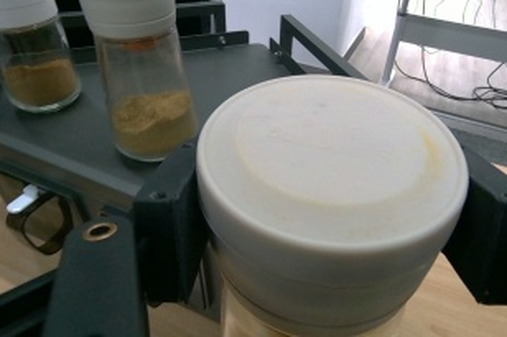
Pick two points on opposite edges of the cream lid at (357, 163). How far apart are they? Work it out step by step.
Physical size ~ 5.7 cm
Edge pixels: (198, 163), (465, 163)
Size in pixels = 465 - 198 = 267 px
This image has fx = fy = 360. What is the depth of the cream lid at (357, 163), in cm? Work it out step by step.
Depth = focal length * physical size / size in pixels = 360 * 5.7 / 267 = 7.7 cm
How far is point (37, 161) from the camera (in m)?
0.241
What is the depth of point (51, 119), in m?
0.303
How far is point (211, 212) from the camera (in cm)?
7.1
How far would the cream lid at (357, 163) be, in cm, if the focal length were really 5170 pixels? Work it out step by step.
Depth = focal length * physical size / size in pixels = 5170 * 5.7 / 267 = 110.4 cm
